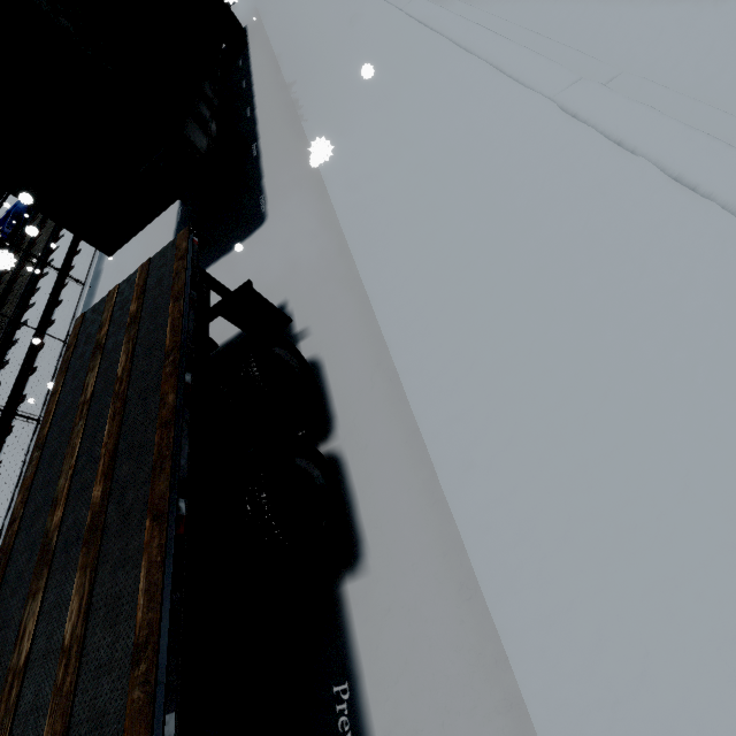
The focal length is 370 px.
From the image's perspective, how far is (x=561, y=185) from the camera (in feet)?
10.5

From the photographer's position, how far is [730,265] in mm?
2283

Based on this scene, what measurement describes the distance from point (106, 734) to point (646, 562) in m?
2.77

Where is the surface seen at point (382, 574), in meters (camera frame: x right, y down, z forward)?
(0.12, 1.67, 2.98)

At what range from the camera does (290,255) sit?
5.82 m

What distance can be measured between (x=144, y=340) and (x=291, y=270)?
2681mm

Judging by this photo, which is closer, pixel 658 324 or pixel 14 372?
pixel 658 324

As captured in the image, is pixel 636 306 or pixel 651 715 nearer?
pixel 651 715

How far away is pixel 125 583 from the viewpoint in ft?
6.97

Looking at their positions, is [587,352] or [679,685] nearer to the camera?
[679,685]

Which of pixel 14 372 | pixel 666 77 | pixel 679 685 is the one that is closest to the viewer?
pixel 679 685

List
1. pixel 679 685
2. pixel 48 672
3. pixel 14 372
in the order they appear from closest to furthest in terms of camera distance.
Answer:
1. pixel 679 685
2. pixel 48 672
3. pixel 14 372

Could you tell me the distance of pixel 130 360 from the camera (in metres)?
3.34

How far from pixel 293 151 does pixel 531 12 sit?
14.9 feet

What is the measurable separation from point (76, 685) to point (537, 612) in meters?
2.51

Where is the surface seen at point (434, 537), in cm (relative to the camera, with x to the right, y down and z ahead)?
(52, 134, 291)

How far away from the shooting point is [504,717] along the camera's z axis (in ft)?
7.38

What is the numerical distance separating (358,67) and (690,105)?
550 centimetres

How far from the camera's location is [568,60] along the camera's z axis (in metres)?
4.14

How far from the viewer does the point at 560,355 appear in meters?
2.56

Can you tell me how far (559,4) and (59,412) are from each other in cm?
773

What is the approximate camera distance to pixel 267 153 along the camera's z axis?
27.0ft

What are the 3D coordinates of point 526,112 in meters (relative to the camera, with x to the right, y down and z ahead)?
(1.64, -2.66, 3.83)
